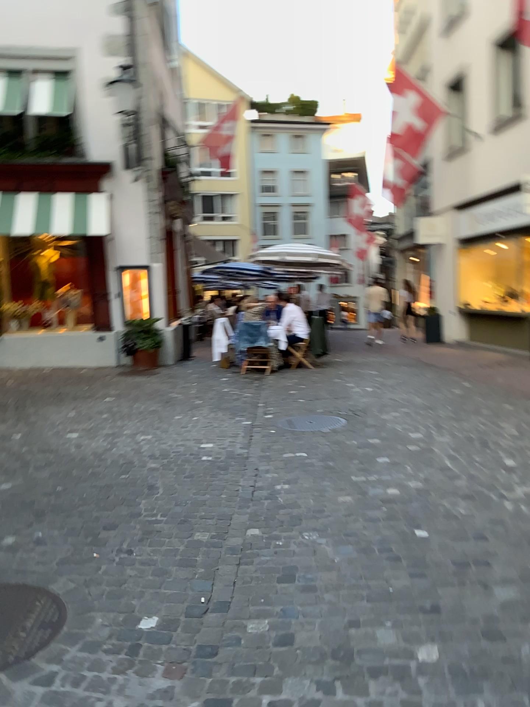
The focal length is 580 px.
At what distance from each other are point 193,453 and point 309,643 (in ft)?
9.00

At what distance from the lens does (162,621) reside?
241cm

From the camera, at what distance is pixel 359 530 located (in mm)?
3232

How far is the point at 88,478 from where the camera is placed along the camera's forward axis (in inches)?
166

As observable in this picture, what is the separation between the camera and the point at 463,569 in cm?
275

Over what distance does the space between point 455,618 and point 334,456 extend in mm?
2356

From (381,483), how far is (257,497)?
86 cm

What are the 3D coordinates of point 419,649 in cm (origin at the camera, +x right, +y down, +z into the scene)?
(58, 112, 217)

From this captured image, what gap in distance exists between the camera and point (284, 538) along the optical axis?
3186mm

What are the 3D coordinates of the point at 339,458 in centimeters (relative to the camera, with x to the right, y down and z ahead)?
(60, 89, 461)

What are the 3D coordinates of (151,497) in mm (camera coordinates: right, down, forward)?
(-739, 998, 3857)

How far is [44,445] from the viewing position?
16.4 ft

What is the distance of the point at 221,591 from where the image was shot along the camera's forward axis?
2.65m

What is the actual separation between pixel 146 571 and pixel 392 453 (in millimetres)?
2441

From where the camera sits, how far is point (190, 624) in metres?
2.39

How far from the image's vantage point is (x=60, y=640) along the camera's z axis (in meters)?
2.26

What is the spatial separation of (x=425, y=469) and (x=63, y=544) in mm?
2492
